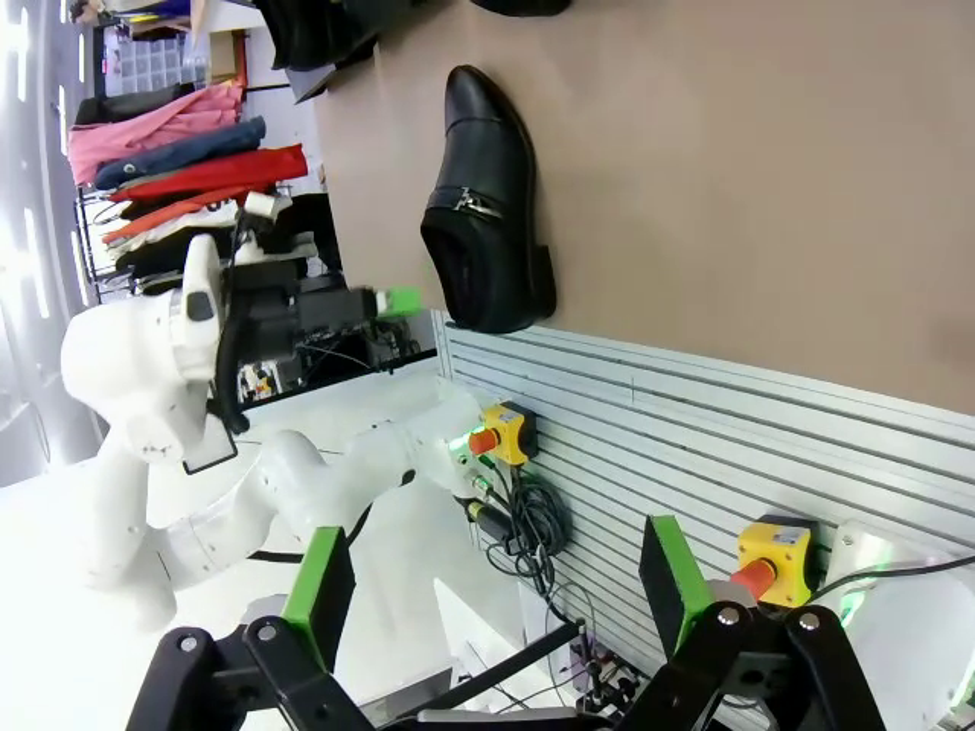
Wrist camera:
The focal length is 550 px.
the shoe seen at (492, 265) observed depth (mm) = 487
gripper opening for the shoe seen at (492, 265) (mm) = 102
